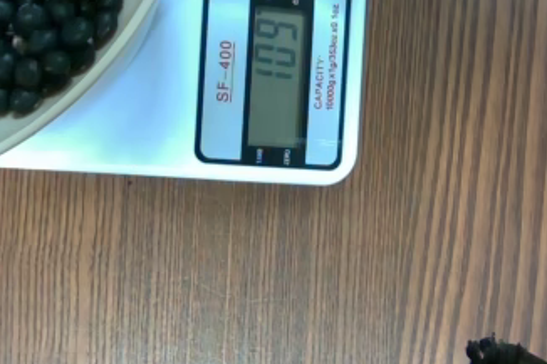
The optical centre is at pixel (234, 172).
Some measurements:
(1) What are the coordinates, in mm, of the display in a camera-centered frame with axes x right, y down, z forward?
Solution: [15, -15, 203]
